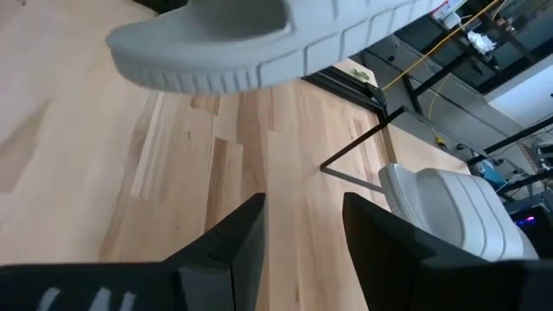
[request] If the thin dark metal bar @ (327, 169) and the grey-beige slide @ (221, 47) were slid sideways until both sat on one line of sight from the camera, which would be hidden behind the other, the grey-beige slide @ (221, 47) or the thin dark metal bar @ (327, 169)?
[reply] The thin dark metal bar
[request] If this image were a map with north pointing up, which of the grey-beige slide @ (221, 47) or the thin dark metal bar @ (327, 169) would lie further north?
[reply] The grey-beige slide
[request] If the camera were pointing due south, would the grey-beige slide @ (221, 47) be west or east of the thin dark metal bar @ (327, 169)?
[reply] East
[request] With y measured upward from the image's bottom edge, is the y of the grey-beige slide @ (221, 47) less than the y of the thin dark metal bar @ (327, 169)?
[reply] No
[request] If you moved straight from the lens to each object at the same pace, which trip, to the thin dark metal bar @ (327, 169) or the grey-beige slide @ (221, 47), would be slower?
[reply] The thin dark metal bar
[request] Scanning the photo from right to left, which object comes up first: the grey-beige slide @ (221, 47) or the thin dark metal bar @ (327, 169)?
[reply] The thin dark metal bar
